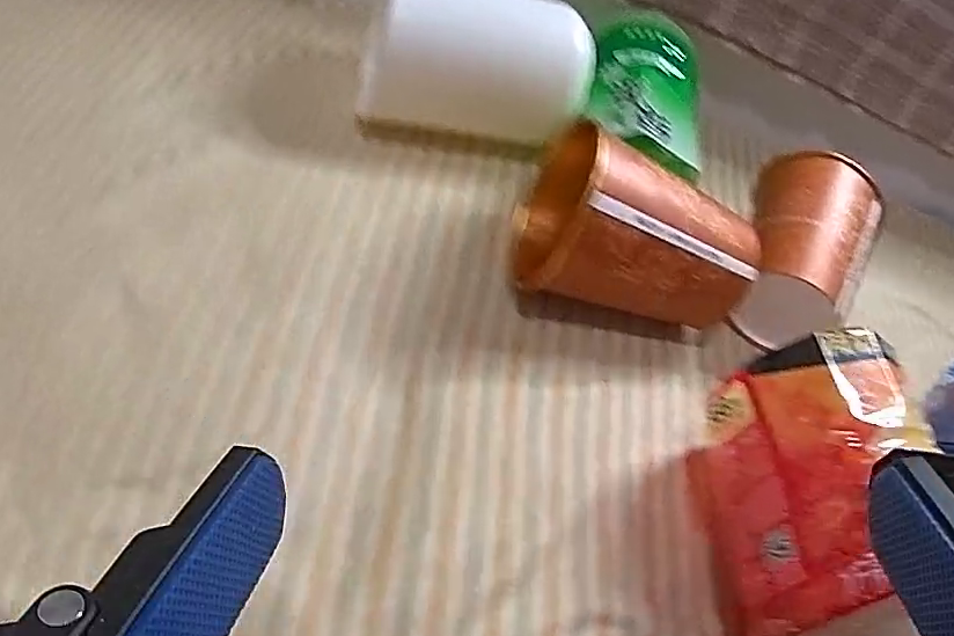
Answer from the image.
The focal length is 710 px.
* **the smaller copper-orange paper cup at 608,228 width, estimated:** 6.0 centimeters.
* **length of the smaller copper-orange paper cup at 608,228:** 10.0 centimeters.
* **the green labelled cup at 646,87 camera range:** 32.6 centimeters.
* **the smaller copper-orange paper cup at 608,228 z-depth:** 25.7 centimeters.
